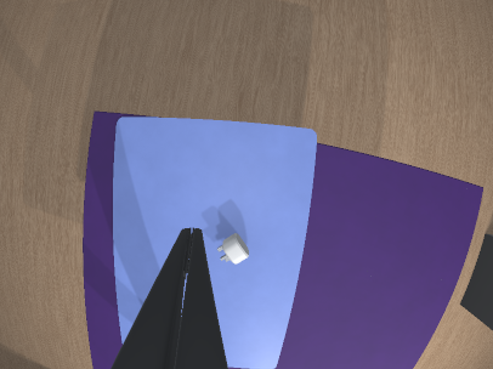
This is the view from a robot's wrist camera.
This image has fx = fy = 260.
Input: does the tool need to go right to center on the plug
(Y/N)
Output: Y
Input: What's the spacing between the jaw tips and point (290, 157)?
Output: approximately 34.0 centimetres
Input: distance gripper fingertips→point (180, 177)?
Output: approximately 33.6 centimetres
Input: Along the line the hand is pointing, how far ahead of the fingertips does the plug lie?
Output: approximately 22.5 centimetres
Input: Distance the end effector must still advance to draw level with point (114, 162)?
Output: approximately 33.2 centimetres
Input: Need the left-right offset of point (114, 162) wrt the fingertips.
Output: left by 17.5 centimetres
